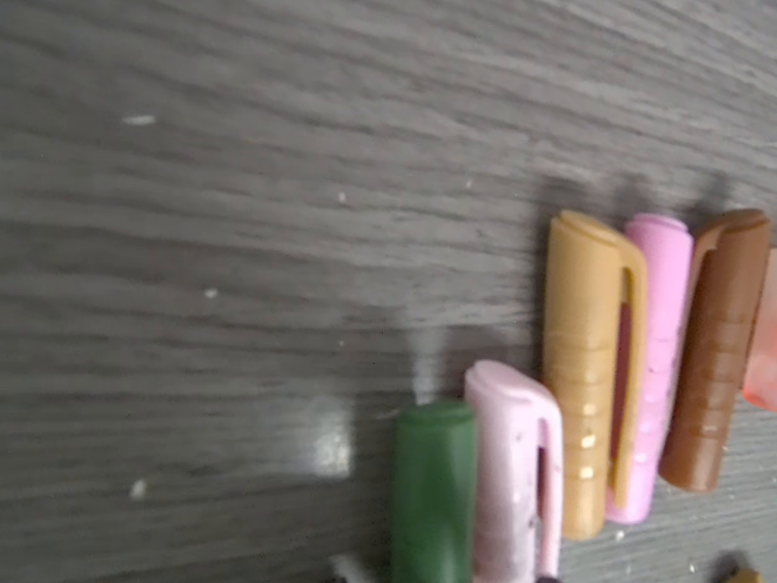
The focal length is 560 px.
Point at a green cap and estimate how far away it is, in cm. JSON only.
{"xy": [435, 440], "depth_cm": 8.7}
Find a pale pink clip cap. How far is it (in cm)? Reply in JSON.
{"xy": [518, 412], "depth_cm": 9.2}
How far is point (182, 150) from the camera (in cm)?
7.1
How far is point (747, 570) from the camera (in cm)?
16.2
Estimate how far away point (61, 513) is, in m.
0.07
